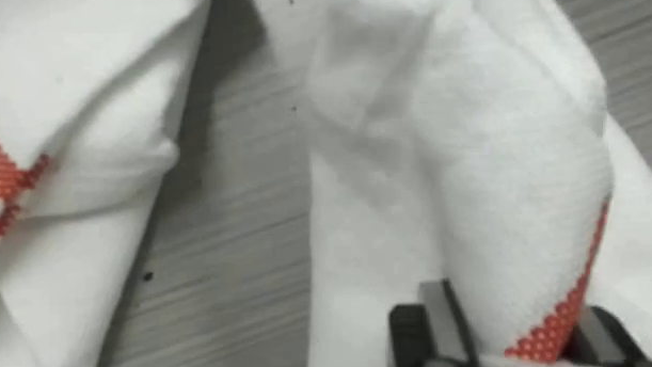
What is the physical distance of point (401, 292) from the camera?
165mm

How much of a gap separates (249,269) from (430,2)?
90 mm

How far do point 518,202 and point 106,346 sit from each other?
12.2 cm

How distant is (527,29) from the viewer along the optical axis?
155 millimetres

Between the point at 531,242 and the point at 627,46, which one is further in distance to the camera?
the point at 627,46

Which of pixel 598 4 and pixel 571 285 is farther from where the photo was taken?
pixel 598 4

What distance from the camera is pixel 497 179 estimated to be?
0.142m

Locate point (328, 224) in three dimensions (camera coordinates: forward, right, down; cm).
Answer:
(17.5, 0.1, 0.9)

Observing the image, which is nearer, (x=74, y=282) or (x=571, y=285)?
(x=571, y=285)

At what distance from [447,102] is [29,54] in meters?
0.095

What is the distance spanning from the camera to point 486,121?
0.145 m

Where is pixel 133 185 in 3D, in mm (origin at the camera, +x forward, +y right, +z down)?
(185, -45, 1)

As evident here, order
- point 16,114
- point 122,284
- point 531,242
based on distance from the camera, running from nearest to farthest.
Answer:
point 531,242
point 16,114
point 122,284

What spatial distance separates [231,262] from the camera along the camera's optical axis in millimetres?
207

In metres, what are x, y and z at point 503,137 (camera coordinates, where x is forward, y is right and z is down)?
(0.143, 0.032, -0.008)

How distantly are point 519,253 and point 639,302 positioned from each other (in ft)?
0.182

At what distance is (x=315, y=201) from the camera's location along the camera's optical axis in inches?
7.05

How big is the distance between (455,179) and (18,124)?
0.097 m

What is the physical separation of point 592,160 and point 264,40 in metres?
0.098

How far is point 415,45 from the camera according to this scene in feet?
0.502

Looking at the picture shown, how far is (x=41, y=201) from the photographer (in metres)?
0.186

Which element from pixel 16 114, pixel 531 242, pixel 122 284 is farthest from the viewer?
pixel 122 284

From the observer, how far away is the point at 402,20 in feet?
0.501
